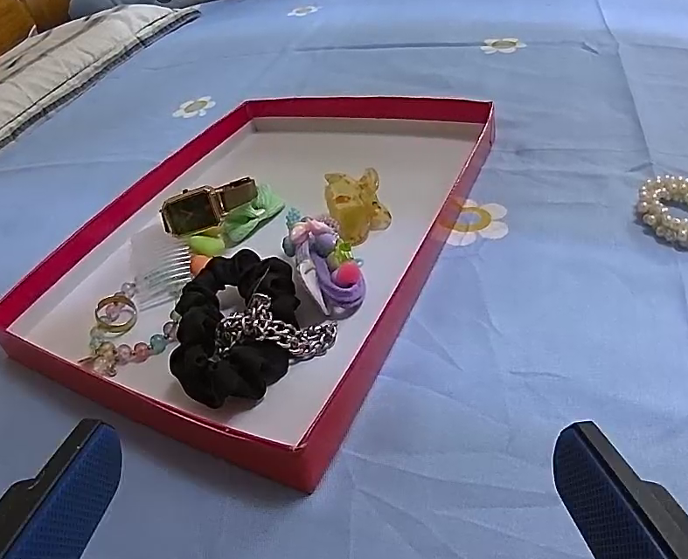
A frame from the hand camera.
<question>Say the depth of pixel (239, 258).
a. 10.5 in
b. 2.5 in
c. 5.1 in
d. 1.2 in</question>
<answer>a</answer>
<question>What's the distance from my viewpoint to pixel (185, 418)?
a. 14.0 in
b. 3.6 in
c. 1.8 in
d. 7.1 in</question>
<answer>d</answer>
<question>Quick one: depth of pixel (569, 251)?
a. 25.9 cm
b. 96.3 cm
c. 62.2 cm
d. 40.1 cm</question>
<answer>a</answer>
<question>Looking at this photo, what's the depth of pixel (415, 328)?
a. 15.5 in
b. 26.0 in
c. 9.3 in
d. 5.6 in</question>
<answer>c</answer>
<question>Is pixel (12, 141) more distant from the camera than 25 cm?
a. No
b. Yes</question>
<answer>b</answer>
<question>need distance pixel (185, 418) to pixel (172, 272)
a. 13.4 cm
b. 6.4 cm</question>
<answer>a</answer>
